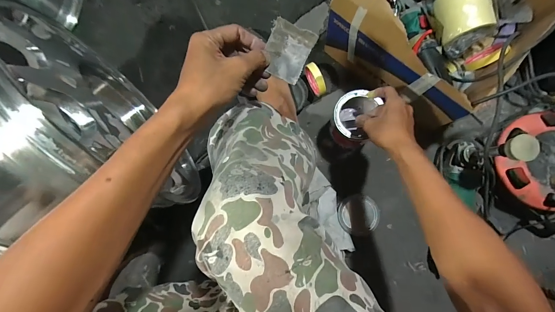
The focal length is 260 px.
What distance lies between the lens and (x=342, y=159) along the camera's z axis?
0.653 meters

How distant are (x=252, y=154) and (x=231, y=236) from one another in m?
0.087

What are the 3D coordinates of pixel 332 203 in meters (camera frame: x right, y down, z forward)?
(0.131, 0.113, 0.626)

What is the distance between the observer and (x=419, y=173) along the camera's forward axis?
36.1cm

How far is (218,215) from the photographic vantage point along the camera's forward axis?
0.212 m

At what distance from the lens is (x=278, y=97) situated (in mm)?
605

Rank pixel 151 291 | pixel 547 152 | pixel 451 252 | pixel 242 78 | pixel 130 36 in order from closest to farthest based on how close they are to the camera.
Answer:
1. pixel 242 78
2. pixel 451 252
3. pixel 151 291
4. pixel 547 152
5. pixel 130 36

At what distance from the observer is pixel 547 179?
51.5cm

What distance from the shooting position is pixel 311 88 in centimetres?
67.8

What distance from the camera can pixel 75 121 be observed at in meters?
0.347

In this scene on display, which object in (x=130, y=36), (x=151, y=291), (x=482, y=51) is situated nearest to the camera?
(x=151, y=291)

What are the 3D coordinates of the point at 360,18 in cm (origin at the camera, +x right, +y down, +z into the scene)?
(15.6, -25.9, 49.1)

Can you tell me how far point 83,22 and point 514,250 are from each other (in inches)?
51.22

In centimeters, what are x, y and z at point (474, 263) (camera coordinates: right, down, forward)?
(21.9, 12.0, 29.0)

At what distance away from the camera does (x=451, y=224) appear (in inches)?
12.62

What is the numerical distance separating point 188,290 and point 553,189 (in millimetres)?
728

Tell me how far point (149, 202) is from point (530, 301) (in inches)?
14.54

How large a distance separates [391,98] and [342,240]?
340 mm

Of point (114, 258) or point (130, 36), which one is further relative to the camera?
point (130, 36)

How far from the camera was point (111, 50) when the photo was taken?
29.20 inches

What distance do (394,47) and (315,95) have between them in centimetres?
23.1

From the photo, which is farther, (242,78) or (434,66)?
(434,66)

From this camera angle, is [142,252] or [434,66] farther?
[142,252]
